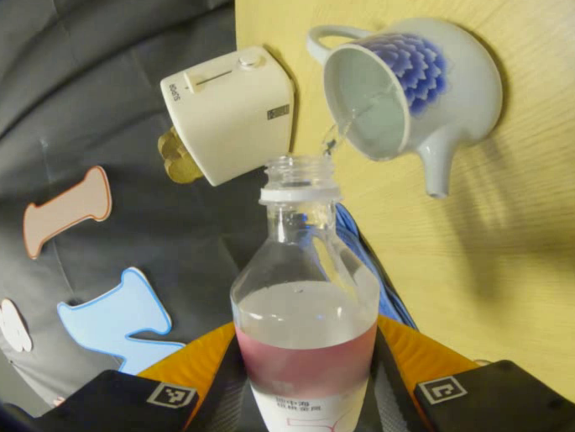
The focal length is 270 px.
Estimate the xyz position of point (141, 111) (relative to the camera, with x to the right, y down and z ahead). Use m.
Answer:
(-0.303, -0.238, 0.453)

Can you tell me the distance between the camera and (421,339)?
103mm

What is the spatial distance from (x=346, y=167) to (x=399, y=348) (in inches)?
11.37

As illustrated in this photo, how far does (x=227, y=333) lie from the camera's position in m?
0.124

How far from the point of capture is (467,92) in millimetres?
89

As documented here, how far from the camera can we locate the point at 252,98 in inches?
11.91

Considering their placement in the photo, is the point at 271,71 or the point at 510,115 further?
the point at 271,71

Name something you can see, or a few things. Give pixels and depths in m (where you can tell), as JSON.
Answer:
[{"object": "cream toaster", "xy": [227, 115], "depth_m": 0.306}, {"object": "teapot", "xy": [412, 93], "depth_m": 0.088}, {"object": "water bottle", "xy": [305, 317]}]

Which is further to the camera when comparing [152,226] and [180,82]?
[152,226]

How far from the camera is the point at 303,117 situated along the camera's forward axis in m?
0.368

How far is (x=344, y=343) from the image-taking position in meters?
0.091

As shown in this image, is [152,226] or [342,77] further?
[152,226]

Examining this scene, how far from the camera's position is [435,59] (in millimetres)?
84

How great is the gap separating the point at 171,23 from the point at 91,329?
2.458ft

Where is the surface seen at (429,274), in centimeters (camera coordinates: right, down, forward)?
(17.0, 8.2, 28.5)

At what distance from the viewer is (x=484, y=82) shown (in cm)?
8.6

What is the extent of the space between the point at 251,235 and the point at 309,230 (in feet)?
1.384

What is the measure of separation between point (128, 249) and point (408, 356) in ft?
1.801
